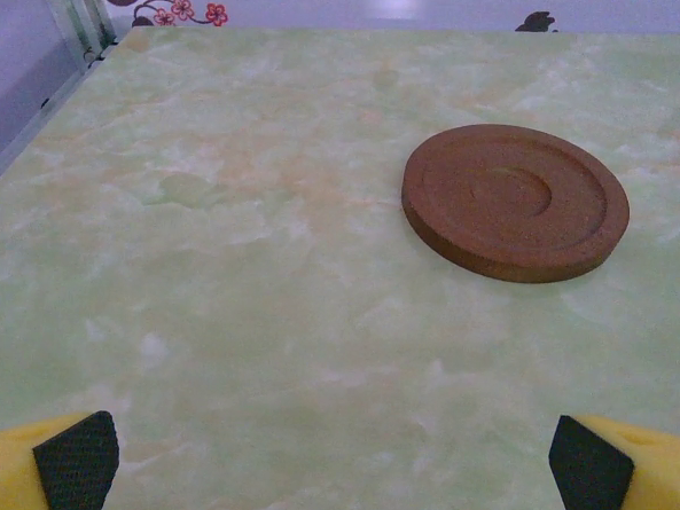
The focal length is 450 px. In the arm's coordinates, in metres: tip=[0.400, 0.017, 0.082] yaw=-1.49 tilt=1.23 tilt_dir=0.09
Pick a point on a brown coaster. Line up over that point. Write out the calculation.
Brown coaster: pixel (514, 204)
Spot straight below the gripper: (336, 498)
Offset right in the picture ≈ 0.088 m
Offset up in the picture ≈ 0.132 m
Picture right, in the arm's axes = (cos(yaw), sin(yaw)) = (cos(-1.49), sin(-1.49)) = (0.081, -0.997)
Picture up, in the arm's axes = (-sin(yaw), cos(yaw)) = (0.997, 0.081)
Move = offset right · picture right + offset up · picture up = 0.088 · (0.081, -0.997) + 0.132 · (0.997, 0.081) = (0.139, -0.077) m
New position = tip + move = (0.400, 0.017) + (0.139, -0.077) = (0.539, -0.060) m
Length of the move = √(0.139² + (-0.077)²) = 0.159 m
Lined up to begin with (within 0.02 m)? 0.159 ≥ 0.02, so no
